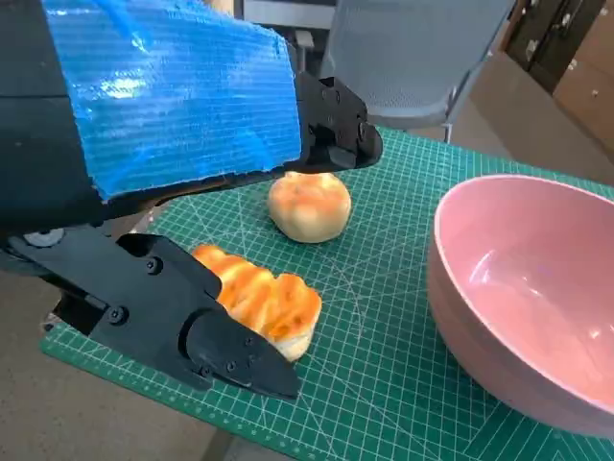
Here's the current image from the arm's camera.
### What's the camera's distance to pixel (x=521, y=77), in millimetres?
approximately 2760 mm

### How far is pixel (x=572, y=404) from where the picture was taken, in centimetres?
approximately 17.6 cm

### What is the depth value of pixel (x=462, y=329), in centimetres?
approximately 21.4 cm

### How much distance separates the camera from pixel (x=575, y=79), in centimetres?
approximately 230.4 cm

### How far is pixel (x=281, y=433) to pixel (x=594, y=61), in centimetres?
approximately 281.4 cm

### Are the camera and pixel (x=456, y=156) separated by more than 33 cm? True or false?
true

